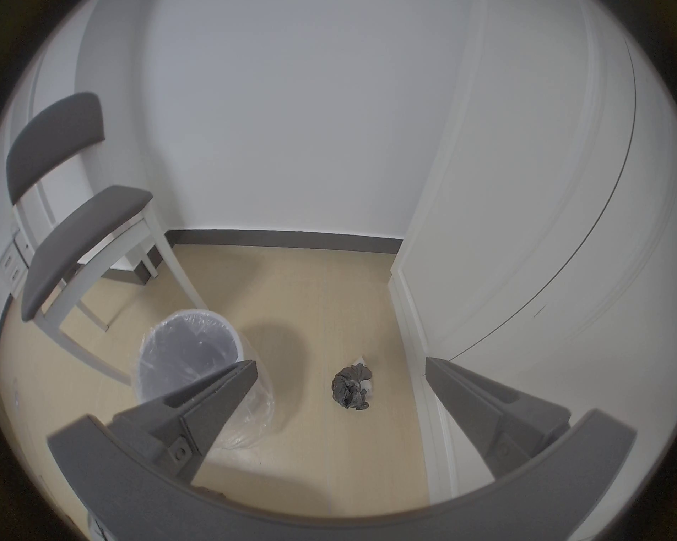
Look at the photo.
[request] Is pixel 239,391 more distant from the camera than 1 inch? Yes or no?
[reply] yes
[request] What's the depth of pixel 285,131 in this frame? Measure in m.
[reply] 0.498 meters
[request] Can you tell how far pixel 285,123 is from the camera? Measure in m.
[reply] 0.479 meters
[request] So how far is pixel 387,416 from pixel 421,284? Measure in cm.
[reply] 38.1 centimeters
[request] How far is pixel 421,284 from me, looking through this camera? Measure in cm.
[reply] 47.2 centimeters
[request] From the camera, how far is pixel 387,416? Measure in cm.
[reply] 41.5 centimeters
